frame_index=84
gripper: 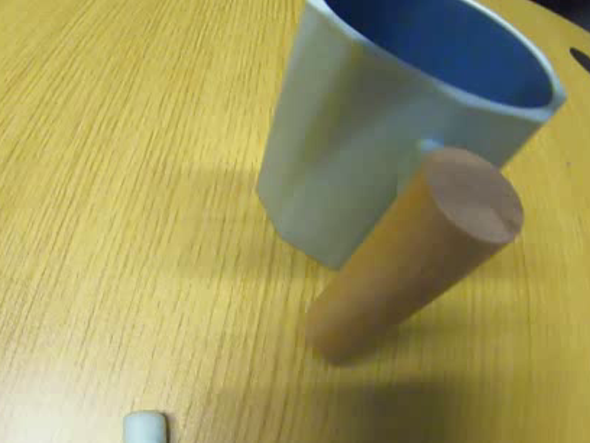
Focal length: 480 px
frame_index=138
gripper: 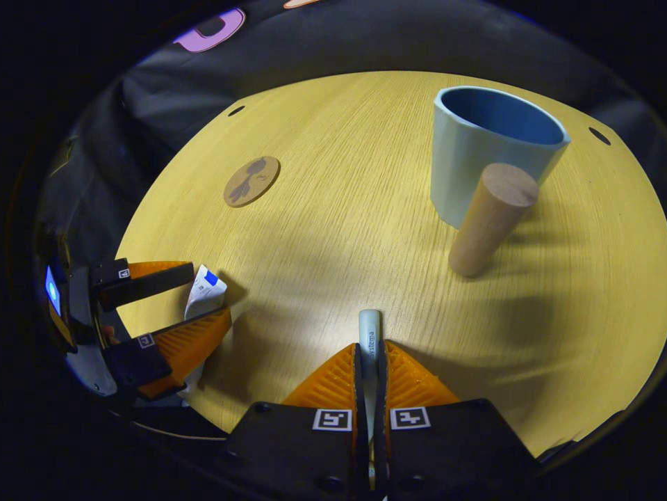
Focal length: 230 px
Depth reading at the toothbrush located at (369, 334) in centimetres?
about 13.2 centimeters
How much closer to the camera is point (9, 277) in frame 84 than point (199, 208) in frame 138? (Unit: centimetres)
13.4 centimeters
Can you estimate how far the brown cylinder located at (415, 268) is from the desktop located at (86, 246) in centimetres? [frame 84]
about 11.8 centimeters
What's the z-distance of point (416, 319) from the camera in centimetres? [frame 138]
about 13.3 centimeters
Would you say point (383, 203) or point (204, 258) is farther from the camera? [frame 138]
point (204, 258)
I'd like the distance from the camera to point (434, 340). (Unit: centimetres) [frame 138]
about 12.3 centimeters
